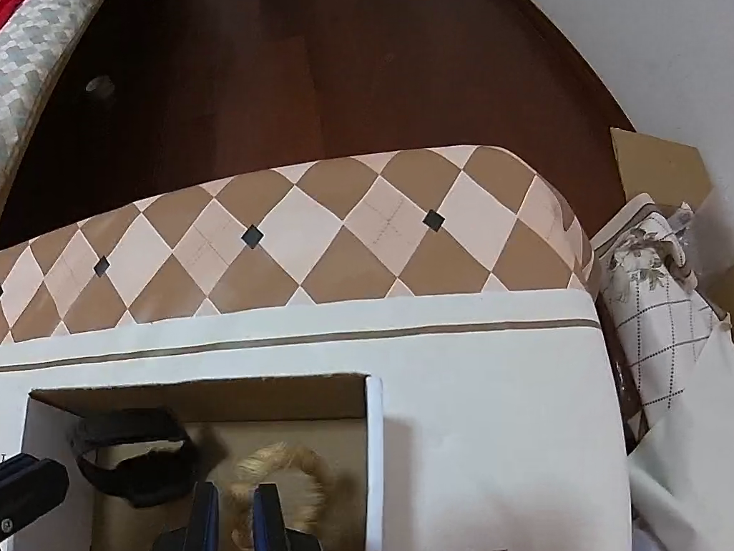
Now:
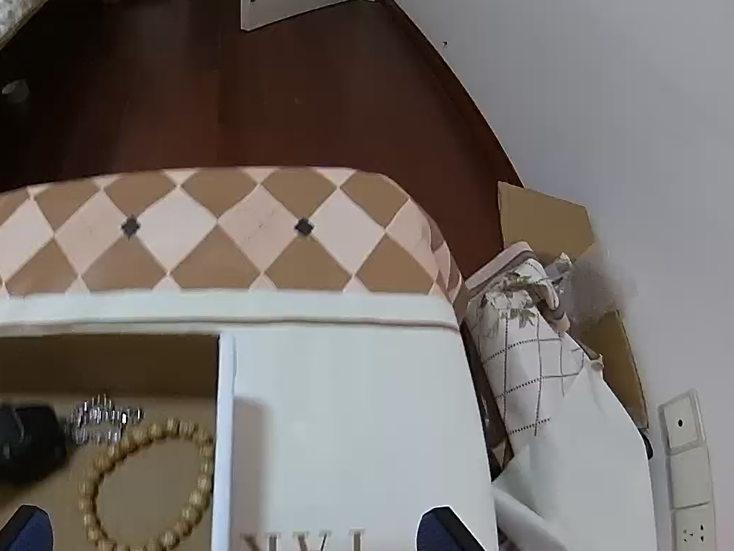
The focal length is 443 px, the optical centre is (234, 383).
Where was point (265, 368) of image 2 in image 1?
[407, 382]
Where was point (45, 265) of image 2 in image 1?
[168, 285]
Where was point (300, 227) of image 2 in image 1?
[429, 221]
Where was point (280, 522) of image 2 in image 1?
[427, 543]
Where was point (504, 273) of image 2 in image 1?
[630, 229]
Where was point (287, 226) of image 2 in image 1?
[415, 221]
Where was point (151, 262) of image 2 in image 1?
[280, 275]
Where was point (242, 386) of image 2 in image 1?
[389, 405]
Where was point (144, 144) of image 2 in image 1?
[245, 120]
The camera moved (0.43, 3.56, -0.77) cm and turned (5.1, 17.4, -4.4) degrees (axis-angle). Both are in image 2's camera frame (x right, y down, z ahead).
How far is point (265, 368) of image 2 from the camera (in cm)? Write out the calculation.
Match in image 1: (407, 382)
Lens distortion: too large to triangulate
Estimated depth ≈ 25.9 cm
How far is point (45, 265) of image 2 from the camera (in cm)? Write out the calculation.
Match in image 1: (168, 285)
Lens distortion: too large to triangulate
Estimated depth ≈ 28.7 cm
